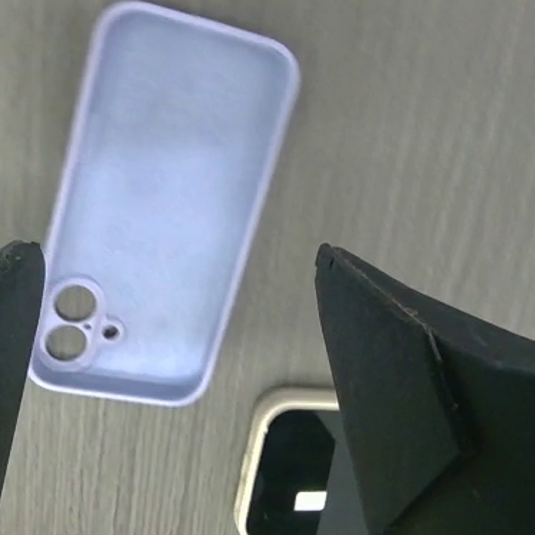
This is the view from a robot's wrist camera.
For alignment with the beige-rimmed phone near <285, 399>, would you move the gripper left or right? Right.
